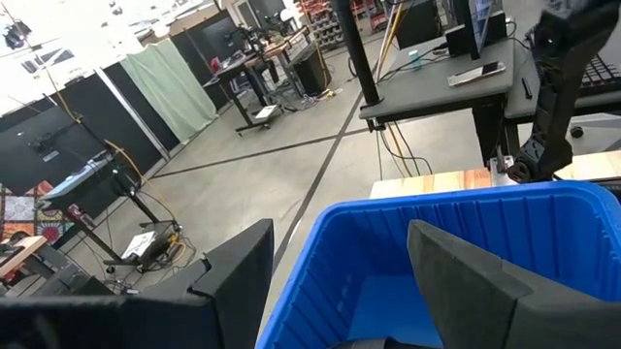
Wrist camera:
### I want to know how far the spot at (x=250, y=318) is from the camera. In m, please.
Around 0.08 meters.

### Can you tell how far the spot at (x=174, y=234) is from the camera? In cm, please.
Roughly 306 centimeters.

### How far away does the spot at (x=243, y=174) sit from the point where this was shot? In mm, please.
Roughly 3606 millimeters.

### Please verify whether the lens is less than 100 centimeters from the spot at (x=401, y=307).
Yep.

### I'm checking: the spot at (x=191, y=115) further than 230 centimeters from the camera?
Yep.

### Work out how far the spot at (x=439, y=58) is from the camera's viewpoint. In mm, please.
The spot at (x=439, y=58) sits about 1156 millimeters away.

